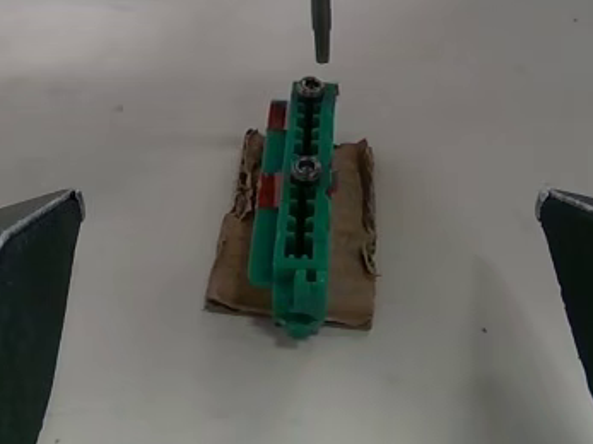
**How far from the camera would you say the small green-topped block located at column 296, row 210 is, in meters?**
The small green-topped block located at column 296, row 210 sits about 0.109m away.

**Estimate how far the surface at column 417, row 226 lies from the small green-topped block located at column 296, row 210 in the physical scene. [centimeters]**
Around 2.6cm.

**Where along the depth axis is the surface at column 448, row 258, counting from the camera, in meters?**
Estimated at 0.118m.

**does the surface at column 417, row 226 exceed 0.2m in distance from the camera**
No

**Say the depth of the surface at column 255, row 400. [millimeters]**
Close to 102mm.

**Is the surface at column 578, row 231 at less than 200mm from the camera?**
Yes

